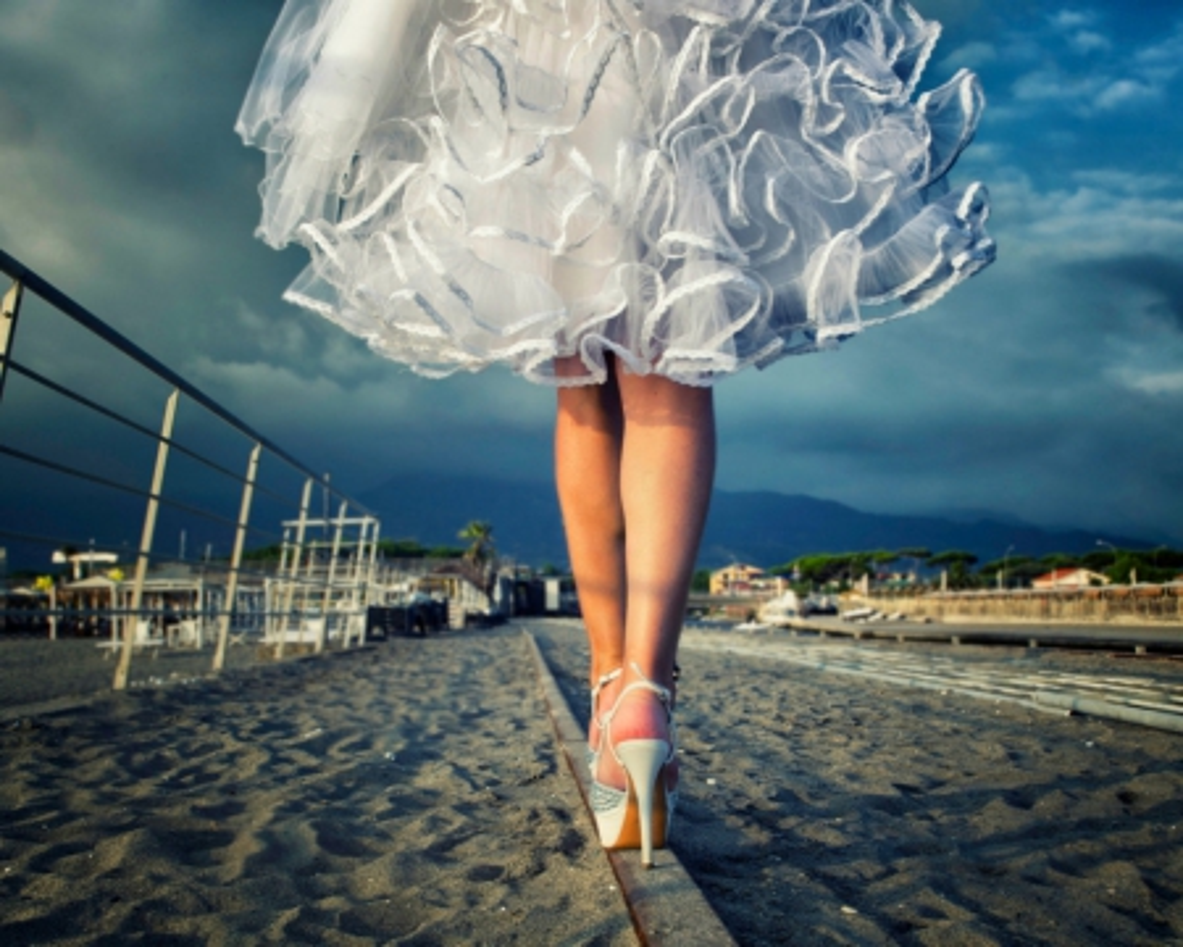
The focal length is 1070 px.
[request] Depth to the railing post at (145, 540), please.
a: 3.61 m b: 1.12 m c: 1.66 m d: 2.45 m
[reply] a
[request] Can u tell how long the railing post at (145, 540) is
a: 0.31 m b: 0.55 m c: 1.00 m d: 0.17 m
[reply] c
